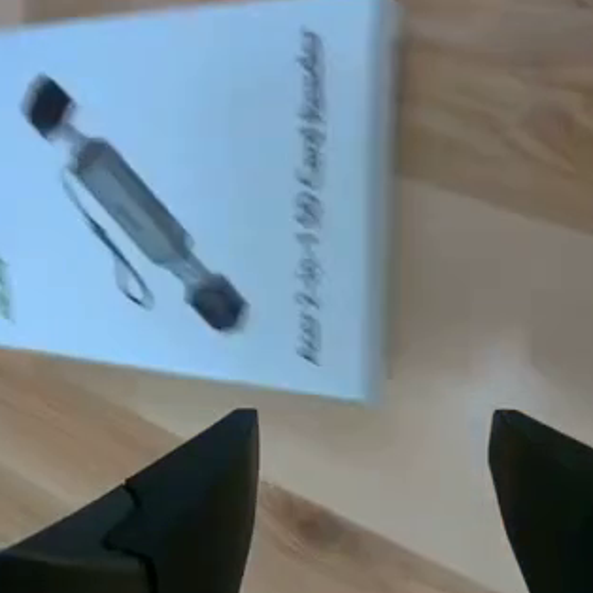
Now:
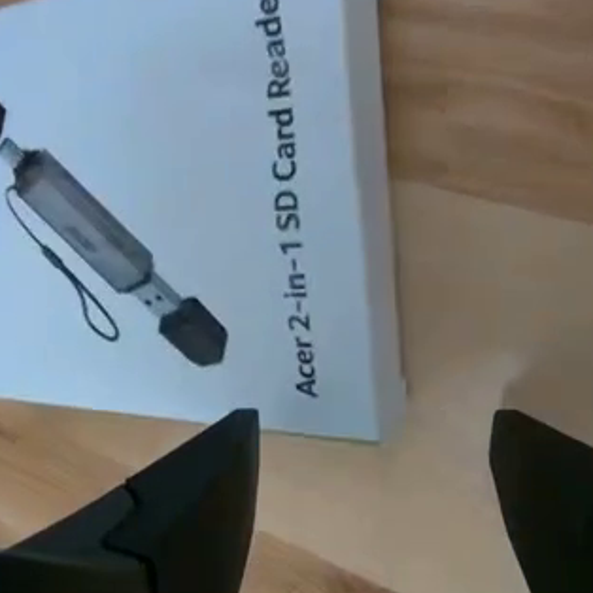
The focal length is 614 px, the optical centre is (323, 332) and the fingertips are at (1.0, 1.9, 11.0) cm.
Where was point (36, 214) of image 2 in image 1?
[89, 192]
